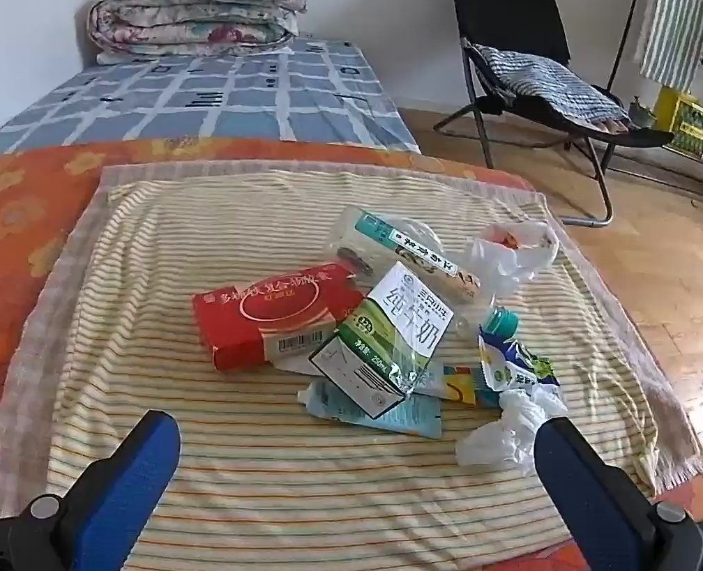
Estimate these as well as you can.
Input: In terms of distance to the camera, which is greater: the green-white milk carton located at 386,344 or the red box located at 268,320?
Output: Comparing the red box located at 268,320 and the green-white milk carton located at 386,344, the more distant object is the red box.
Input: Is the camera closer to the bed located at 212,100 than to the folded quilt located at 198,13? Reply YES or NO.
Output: YES.
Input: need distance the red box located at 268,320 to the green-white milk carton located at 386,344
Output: The Euclidean distance from the red box located at 268,320 to the green-white milk carton located at 386,344 measures 9.6 centimeters.
